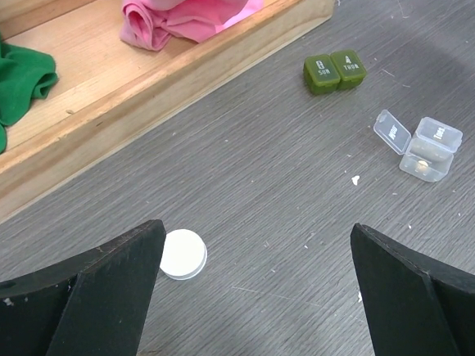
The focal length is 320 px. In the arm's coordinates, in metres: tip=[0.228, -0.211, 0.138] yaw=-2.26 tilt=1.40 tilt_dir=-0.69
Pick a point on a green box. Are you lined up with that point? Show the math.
Green box: pixel (322, 76)
Where the gripper would land, going straight down: (256, 289)
Gap right in the image ≈ 0.065 m
Gap up in the image ≈ 0.208 m
Image right, in the arm's axes = (cos(yaw), sin(yaw)) = (cos(-2.26), sin(-2.26)) = (-0.636, -0.772)
Image up, in the arm's axes = (-sin(yaw), cos(yaw)) = (0.772, -0.636)
Move = gap right × image right + gap up × image up = 0.065 × (-0.636, -0.772) + 0.208 × (0.772, -0.636) = (0.119, -0.182) m
New position = tip + move = (0.228, -0.211) + (0.119, -0.182) = (0.347, -0.393) m
Distance to move = √(0.119² + (-0.182)²) = 0.217 m
Lined up (within 0.02 m)? 0.217 ≥ 0.02, so no
